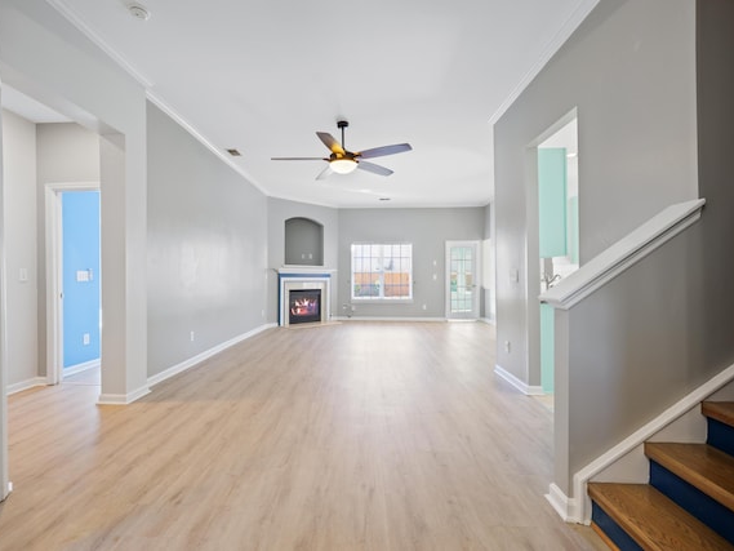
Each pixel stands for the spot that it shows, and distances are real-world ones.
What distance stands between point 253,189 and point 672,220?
6.65 metres

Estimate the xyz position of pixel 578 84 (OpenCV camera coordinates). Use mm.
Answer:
(1421, -1287, 2721)

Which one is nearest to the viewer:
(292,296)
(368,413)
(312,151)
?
(368,413)

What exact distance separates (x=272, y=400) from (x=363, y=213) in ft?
23.1

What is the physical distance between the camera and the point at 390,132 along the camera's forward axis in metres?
4.79

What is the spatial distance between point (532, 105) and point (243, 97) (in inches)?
105

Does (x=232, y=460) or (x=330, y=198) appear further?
(x=330, y=198)

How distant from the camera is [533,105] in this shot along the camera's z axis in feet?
11.2

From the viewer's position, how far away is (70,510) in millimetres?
1795

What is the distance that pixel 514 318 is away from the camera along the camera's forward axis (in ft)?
12.7

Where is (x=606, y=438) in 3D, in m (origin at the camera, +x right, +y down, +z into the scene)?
(1.07, 0.73, 1.82)

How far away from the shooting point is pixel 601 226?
8.03ft

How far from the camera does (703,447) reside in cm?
173

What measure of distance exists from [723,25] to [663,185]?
675mm

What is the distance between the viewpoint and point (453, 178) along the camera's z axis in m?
7.10

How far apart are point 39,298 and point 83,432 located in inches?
76.8

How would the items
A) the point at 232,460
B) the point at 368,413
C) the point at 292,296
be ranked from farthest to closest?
the point at 292,296 → the point at 368,413 → the point at 232,460

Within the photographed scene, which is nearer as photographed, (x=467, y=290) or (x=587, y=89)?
(x=587, y=89)

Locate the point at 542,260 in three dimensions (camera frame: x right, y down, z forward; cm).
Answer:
(167, -15, 385)

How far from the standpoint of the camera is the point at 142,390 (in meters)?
3.44

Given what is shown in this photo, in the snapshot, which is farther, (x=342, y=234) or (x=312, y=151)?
(x=342, y=234)

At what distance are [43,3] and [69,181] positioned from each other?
1.87 meters

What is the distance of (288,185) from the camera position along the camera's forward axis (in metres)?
7.52
